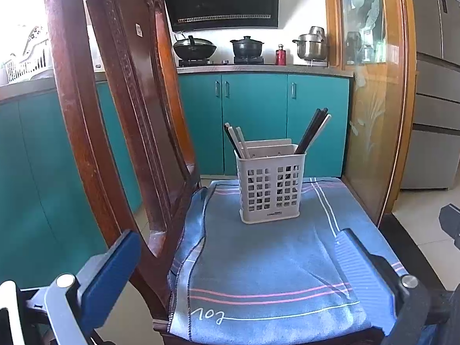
Edge to edge, the basket @ (271, 176) spans 13.7 centimetres.
From the basket @ (271, 176) to the blue-grey cloth @ (269, 283) it is 21.7 centimetres.
Along the camera's viewing axis, the blue-grey cloth @ (269, 283) is 35.1 centimetres out.
